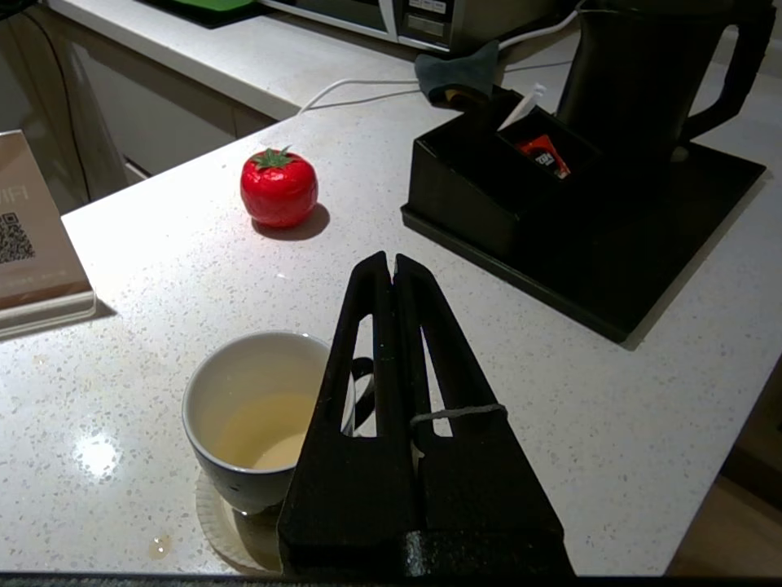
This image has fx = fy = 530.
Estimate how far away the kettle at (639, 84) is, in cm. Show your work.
Actual size ≈ 17.6 cm
Opposite edges: (565, 84), (752, 84)
Size in the image = 752 - 565 = 187 px
Depth = focal length * actual size / size in the image = 530 * 17.6 / 187 = 49.9 cm
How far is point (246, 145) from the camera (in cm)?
66.3
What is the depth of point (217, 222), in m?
0.550
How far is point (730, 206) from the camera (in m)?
0.534
